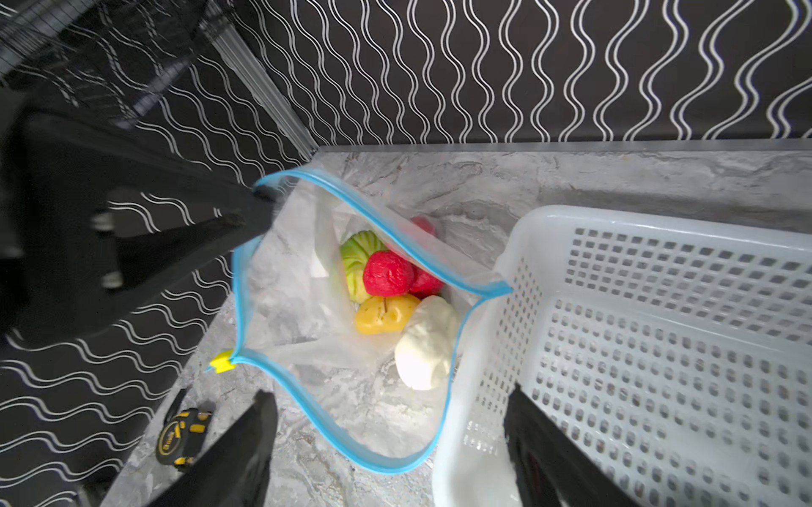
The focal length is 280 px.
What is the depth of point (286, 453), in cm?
36.4
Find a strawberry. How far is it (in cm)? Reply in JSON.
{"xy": [387, 271], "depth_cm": 31.6}
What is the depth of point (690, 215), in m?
0.32
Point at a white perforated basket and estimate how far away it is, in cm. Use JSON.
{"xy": [649, 328], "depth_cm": 27.8}
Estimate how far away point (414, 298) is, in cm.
34.3
